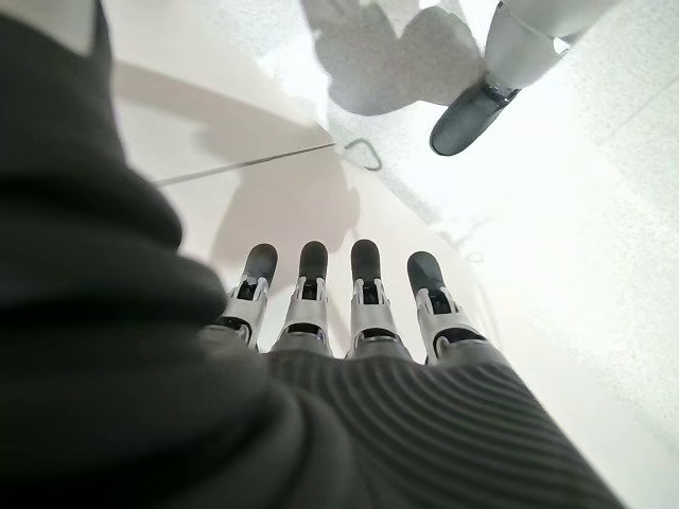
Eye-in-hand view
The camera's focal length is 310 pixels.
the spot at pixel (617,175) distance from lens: 46.6 centimeters
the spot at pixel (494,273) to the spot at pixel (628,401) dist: 37.4 centimeters
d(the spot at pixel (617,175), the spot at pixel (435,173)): 26.1 centimeters
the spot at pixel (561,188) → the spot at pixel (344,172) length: 36.1 centimeters
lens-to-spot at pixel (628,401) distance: 58.7 centimeters
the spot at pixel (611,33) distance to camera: 40.8 centimeters
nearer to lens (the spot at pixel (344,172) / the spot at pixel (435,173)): the spot at pixel (344,172)
